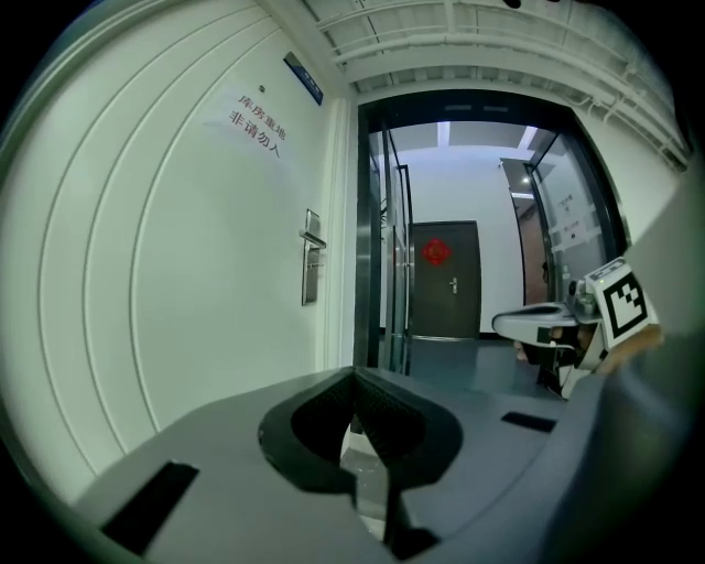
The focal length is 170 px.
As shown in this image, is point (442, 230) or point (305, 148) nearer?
point (305, 148)

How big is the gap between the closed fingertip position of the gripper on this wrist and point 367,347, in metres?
0.788

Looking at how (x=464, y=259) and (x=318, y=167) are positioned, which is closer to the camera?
(x=318, y=167)

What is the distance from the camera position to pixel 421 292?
10.690ft

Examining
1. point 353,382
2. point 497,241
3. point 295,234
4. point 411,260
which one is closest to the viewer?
point 353,382

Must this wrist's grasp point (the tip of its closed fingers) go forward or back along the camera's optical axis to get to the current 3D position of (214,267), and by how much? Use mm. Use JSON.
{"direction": "forward", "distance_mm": 166}

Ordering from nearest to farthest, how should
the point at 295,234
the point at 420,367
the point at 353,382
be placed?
1. the point at 353,382
2. the point at 295,234
3. the point at 420,367

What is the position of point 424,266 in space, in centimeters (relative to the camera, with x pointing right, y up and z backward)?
(148.5, 34.7, -324.7)

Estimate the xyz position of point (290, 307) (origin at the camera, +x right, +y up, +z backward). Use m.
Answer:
(-0.189, -0.076, -0.485)

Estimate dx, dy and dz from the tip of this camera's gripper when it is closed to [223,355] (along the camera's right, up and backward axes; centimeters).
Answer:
(-27.8, -9.8, -17.0)

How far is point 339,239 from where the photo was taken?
0.669 m

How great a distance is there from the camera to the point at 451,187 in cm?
307.8

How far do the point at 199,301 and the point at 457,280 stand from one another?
3.689 metres

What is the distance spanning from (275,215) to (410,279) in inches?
55.20

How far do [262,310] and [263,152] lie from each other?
434mm

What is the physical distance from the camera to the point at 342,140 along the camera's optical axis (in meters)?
0.696

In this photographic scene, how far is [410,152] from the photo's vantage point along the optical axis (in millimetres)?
3350

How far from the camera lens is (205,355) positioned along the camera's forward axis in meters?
0.244

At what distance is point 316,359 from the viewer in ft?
1.924

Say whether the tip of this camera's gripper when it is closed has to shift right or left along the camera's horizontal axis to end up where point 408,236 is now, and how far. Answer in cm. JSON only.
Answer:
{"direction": "right", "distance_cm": 55.8}

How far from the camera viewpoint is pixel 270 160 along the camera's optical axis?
1.259 feet

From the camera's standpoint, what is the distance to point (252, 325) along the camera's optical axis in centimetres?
35.9

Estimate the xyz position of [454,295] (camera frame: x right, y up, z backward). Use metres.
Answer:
(2.061, -0.262, -3.048)

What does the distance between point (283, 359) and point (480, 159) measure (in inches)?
202.89

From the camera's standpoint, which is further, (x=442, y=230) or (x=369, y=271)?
(x=442, y=230)

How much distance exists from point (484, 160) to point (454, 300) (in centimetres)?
347.0

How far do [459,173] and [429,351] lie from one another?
3.908m
